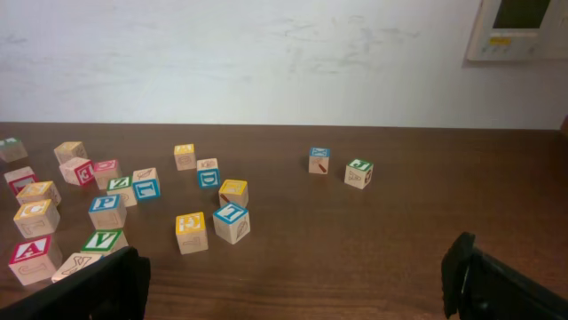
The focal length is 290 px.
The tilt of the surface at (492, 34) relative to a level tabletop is 89°.
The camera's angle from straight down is 60°.
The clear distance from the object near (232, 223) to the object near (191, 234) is 1 cm.
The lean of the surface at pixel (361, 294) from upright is 90°.
